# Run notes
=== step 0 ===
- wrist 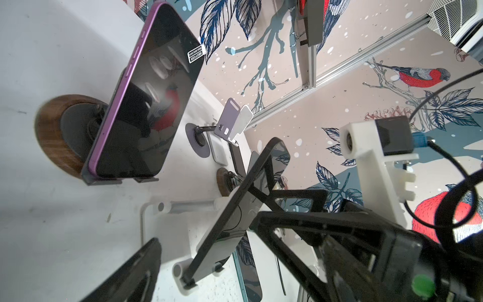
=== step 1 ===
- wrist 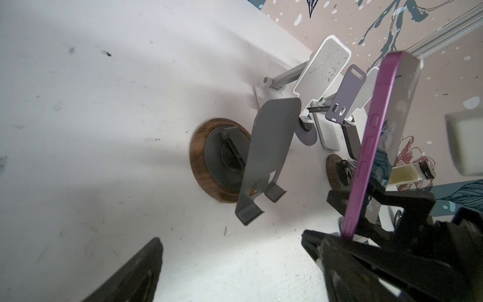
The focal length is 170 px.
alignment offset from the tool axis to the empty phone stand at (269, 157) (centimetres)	3 right, 1 up
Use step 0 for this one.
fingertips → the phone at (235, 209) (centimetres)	5
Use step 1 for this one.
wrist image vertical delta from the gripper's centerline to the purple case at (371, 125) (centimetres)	5 up
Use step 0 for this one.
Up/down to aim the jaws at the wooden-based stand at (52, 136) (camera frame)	up
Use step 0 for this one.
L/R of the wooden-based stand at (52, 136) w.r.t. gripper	left
